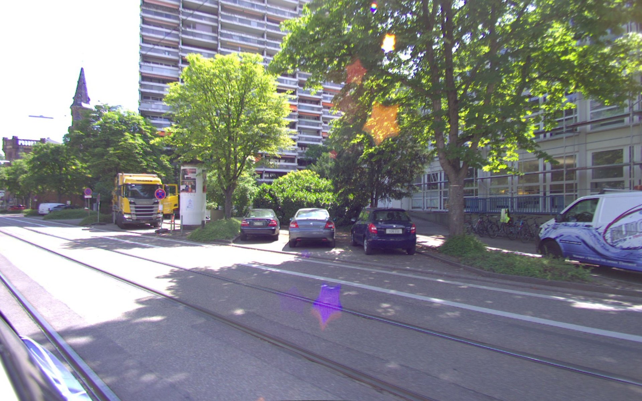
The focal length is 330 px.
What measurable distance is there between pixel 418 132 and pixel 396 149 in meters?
1.19

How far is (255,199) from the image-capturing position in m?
23.8

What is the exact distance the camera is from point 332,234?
11.9 metres

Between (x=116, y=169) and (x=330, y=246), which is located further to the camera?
(x=116, y=169)

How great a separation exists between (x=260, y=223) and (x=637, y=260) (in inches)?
459

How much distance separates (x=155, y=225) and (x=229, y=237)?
11.1 m

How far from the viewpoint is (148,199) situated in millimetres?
22580

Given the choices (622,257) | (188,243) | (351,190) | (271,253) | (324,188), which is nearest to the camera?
(622,257)

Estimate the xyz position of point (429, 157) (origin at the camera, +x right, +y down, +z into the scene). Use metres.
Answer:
(5.36, -1.90, 15.78)

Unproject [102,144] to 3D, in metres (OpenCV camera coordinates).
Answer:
(-18.50, -4.65, 28.97)

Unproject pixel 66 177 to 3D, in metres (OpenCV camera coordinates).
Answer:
(-36.65, -3.14, 49.00)

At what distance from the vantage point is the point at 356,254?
37.3 feet

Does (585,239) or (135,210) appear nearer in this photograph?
(585,239)

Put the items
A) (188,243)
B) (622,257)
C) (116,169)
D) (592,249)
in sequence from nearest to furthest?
(622,257)
(592,249)
(188,243)
(116,169)

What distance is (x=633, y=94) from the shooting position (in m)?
8.91

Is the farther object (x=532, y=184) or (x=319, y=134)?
(x=319, y=134)

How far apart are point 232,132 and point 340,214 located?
7.72 metres

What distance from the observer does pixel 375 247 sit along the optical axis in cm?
1025

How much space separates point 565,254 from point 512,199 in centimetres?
1160

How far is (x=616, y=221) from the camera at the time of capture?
7.42 metres

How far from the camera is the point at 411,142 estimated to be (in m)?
16.0

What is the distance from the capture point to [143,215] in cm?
2243

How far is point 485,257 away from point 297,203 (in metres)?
14.1
